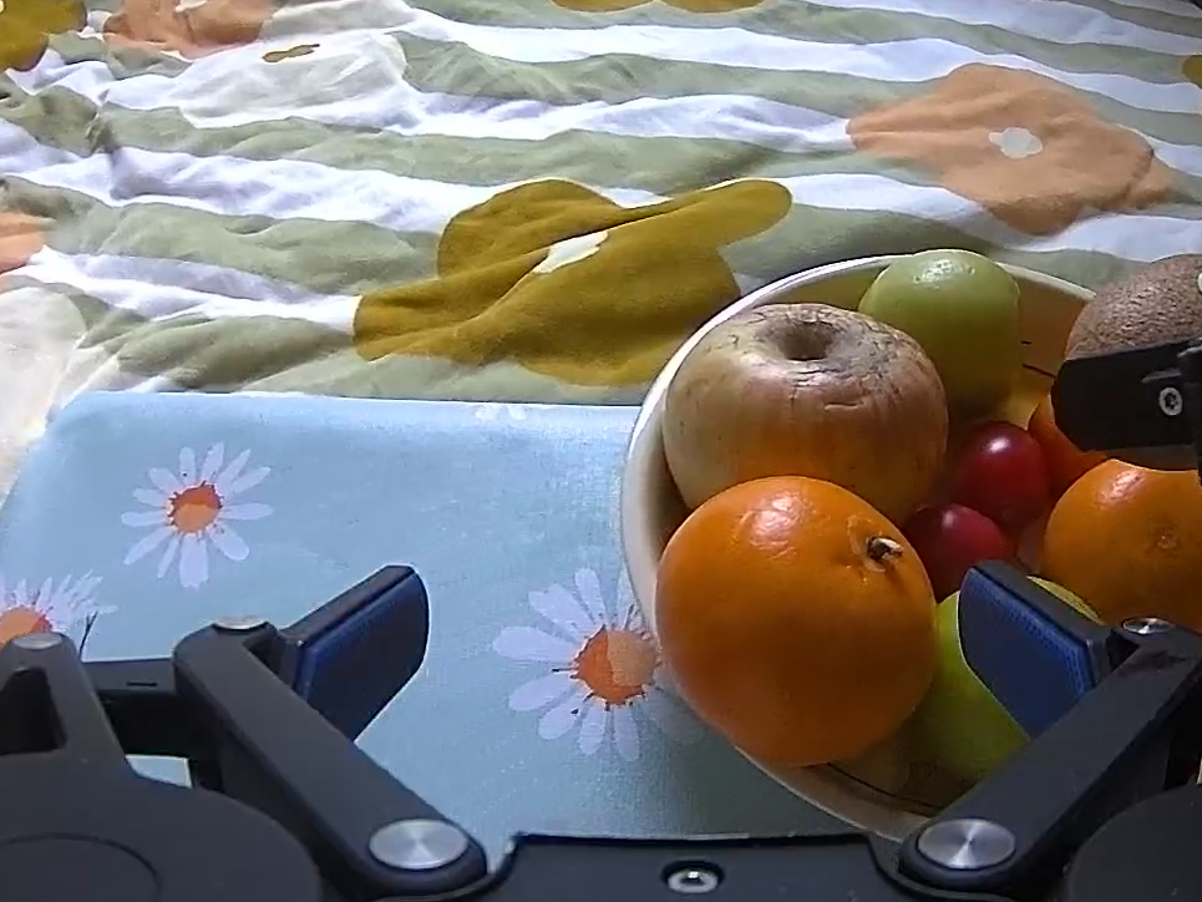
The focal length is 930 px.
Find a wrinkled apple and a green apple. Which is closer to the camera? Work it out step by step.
Wrinkled apple: at (805, 404), depth ≈ 21.7 cm
Green apple: at (944, 314), depth ≈ 27.1 cm
Depths: 21.7 < 27.1
Closer: wrinkled apple
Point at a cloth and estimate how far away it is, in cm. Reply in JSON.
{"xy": [309, 488], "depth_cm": 27.7}
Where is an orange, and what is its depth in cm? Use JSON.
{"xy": [792, 619], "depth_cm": 17.0}
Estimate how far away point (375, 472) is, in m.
0.28
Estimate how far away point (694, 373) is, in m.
0.23
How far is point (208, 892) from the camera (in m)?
0.05
